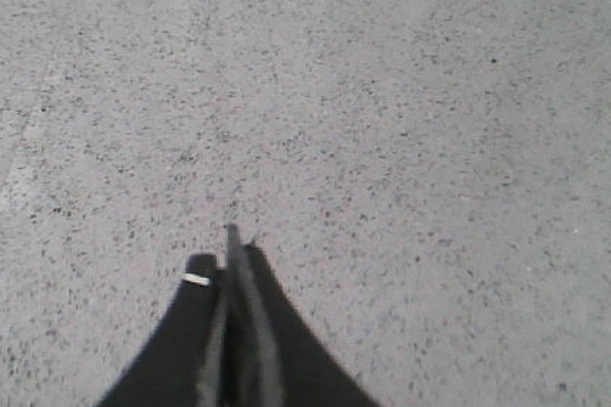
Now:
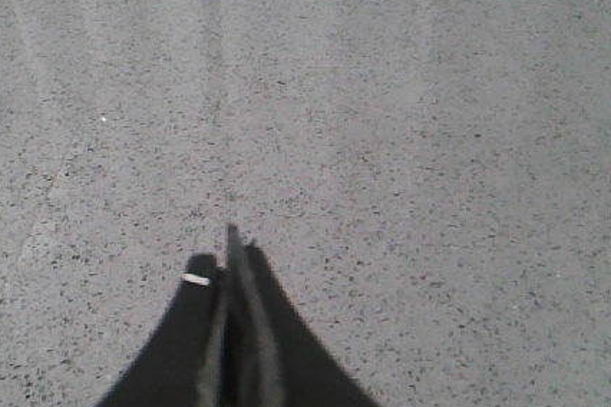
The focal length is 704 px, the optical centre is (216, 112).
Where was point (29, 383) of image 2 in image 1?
[12, 357]
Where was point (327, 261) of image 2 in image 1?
[328, 215]
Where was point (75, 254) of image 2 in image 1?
[56, 206]
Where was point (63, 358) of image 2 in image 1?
[48, 329]
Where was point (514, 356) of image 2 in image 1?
[525, 326]
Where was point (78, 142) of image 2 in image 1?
[54, 69]
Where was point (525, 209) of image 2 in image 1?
[543, 152]
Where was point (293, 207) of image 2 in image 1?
[291, 149]
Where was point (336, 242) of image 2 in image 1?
[338, 193]
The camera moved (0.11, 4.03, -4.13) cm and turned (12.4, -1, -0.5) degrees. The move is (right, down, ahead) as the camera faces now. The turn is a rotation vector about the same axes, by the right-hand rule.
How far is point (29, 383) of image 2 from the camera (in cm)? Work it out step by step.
Same point in image 1: (12, 357)
Lens distortion: small
Corrected for the turn = (12, 357) rotated by (-12.4, 1, 0.5) degrees = (1, 541)
Parallax in y = 541 - 383 = 158 px
Pixels from centre = 541 - 112 = 429 px
Depth = (focal length * move down - pixels from centre * move ahead) / parallax = (704 * 4.03 - 429 * (-4.13)) / 158 = (2837.12 - (-1771.77)) / 158 = 4608.89 / 158 = 29.2 cm
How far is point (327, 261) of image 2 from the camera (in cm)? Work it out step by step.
Same point in image 1: (328, 215)
Lens distortion: small
Corrected for the turn = (328, 215) rotated by (-12.4, 1, 0.5) degrees = (346, 380)
Parallax in y = 380 - 261 = 119 px
Pixels from centre = 380 - 112 = 268 px
Depth = (focal length * move down - pixels from centre * move ahead) / parallax = (704 * 4.03 - 268 * (-4.13)) / 119 = (2837.12 - (-1106.84)) / 119 = 3943.96 / 119 = 33.1 cm
